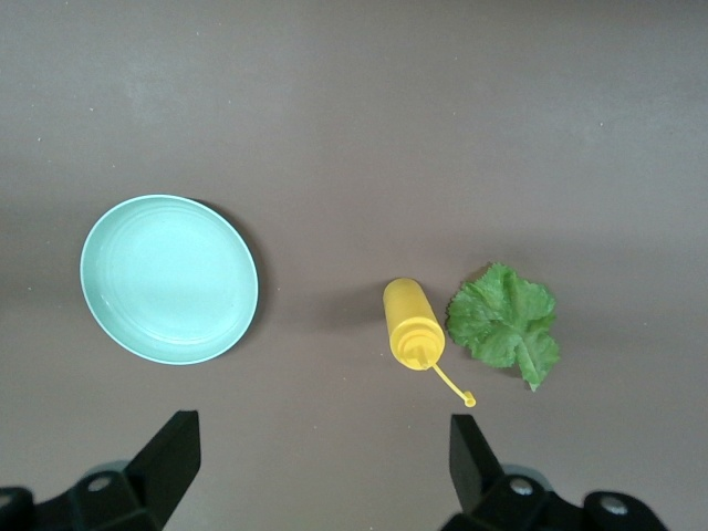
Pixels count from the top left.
Operator: Say the depth of point (x=52, y=73).
A) 91.9in
B) 30.3in
C) 17.4in
D) 52.8in
Robot: C)
Operator: Please tell me whether point (x=242, y=50) or point (x=298, y=487) is farther from the camera.
A) point (x=298, y=487)
B) point (x=242, y=50)
Robot: A)
Operator: Can you tell me which is farther away, point (x=221, y=415) or point (x=176, y=121)?
A) point (x=176, y=121)
B) point (x=221, y=415)
Robot: B)
